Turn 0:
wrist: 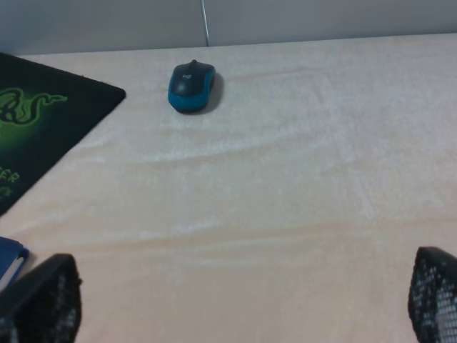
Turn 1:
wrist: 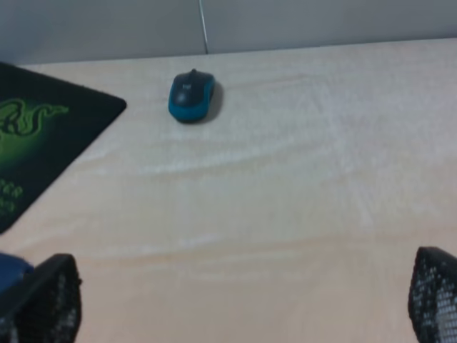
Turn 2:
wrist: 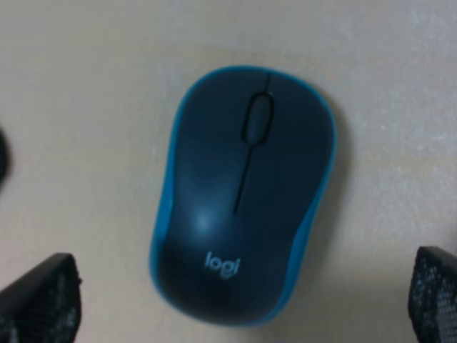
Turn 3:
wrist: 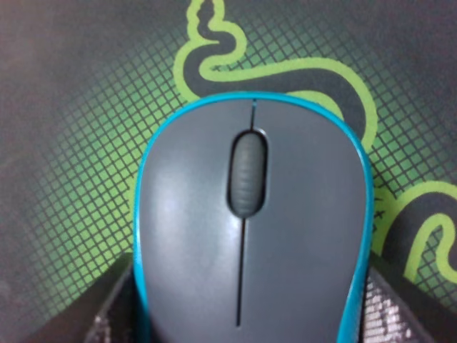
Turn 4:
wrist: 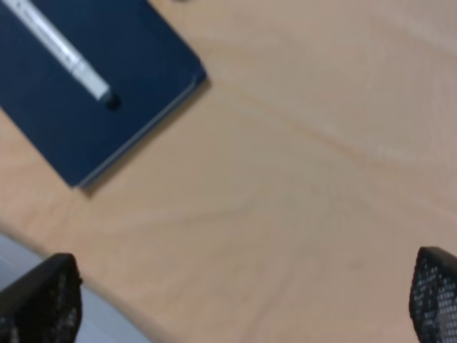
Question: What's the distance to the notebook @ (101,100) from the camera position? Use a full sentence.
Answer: The notebook @ (101,100) is at a depth of 369 mm.

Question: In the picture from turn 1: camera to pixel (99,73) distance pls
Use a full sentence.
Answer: In camera coordinates, pixel (99,73) has a depth of 664 mm.

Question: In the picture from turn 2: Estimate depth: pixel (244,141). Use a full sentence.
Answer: Measured from the camera, pixel (244,141) is 151 mm away.

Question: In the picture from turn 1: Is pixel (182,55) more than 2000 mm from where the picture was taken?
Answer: no

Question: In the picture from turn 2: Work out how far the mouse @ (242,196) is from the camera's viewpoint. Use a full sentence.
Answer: The estimated depth of the mouse @ (242,196) from the camera is 148 mm.

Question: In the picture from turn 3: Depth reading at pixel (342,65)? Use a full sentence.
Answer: From the lens, pixel (342,65) is about 154 mm away.

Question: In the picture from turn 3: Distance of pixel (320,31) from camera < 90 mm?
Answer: no

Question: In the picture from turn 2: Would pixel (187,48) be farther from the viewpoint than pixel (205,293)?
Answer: yes

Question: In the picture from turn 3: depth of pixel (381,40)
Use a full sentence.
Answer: The depth of pixel (381,40) is 153 mm.

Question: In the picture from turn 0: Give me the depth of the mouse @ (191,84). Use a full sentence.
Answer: The estimated depth of the mouse @ (191,84) from the camera is 547 mm.

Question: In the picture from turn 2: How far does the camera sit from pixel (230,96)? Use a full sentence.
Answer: Seen from the camera, pixel (230,96) lies at a depth of 158 mm.

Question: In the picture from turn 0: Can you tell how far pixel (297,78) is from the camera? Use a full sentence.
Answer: From where the picture was taken, pixel (297,78) is about 598 mm away.

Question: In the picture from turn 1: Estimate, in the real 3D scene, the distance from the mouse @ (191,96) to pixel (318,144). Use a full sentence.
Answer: The distance from the mouse @ (191,96) to pixel (318,144) is 171 mm.

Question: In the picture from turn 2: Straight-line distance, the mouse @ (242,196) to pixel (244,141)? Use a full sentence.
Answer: The segment joining the mouse @ (242,196) and pixel (244,141) has a length of 20 mm.

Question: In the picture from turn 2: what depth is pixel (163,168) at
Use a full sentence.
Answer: The depth at pixel (163,168) is 187 mm.

